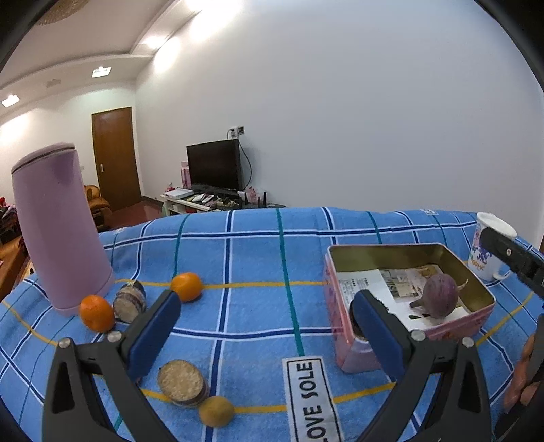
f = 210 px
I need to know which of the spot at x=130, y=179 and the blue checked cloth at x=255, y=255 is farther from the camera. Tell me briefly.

the spot at x=130, y=179

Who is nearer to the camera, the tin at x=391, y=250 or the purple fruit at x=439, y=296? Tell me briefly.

Closer: the purple fruit

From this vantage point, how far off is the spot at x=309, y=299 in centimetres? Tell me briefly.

That's 23.8 centimetres.

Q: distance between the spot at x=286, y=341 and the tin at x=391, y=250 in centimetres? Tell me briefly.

Somewhere around 19.2 centimetres.

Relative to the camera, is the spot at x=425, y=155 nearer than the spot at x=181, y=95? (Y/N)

Y

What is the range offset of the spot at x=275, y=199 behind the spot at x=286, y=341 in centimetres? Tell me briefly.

152.7 centimetres, approximately.

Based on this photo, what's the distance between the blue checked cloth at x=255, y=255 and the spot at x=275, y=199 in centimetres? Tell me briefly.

Around 145.1 centimetres.

